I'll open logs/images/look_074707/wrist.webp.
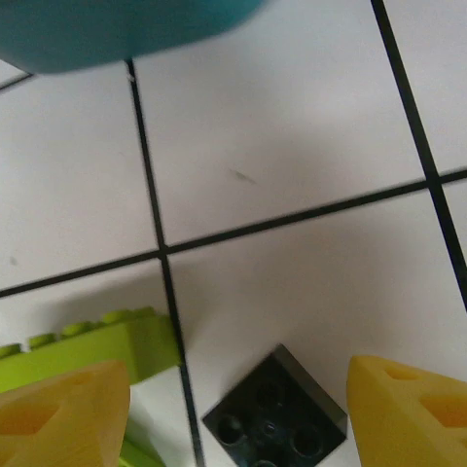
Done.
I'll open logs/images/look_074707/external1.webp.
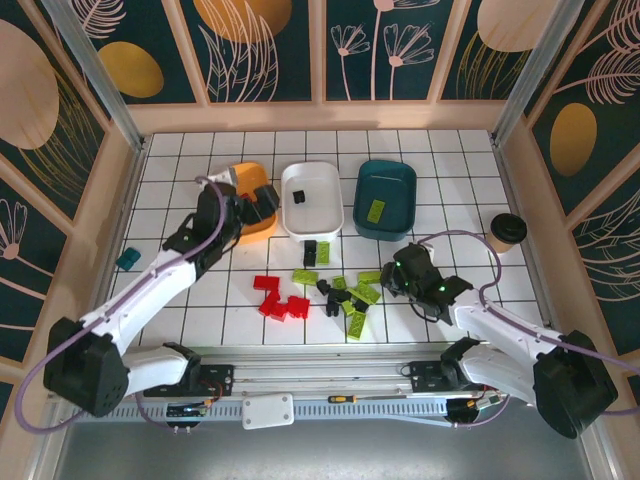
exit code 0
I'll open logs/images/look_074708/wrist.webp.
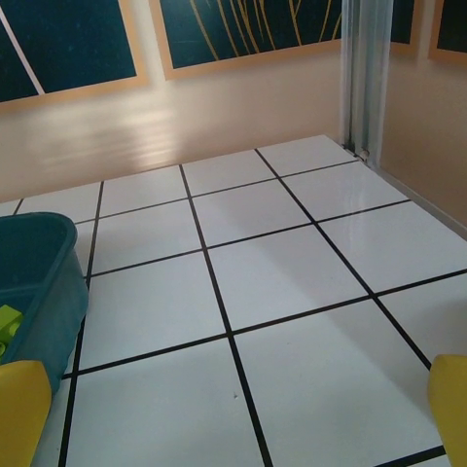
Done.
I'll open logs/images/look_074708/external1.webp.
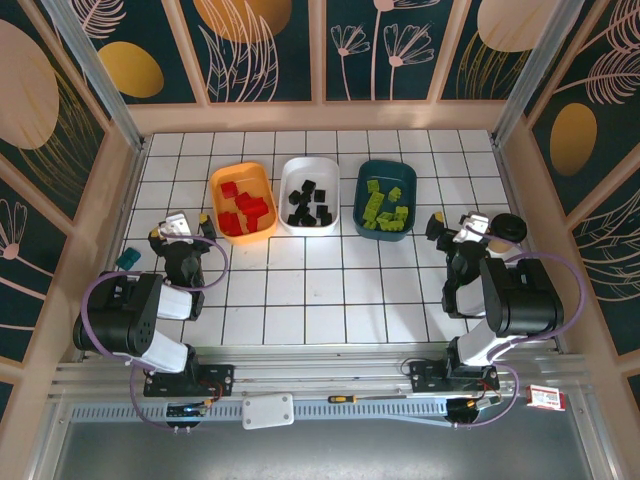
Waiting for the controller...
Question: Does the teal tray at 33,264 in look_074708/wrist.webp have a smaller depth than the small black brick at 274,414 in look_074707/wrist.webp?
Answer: no

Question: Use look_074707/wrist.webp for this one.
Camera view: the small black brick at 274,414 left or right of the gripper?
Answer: right

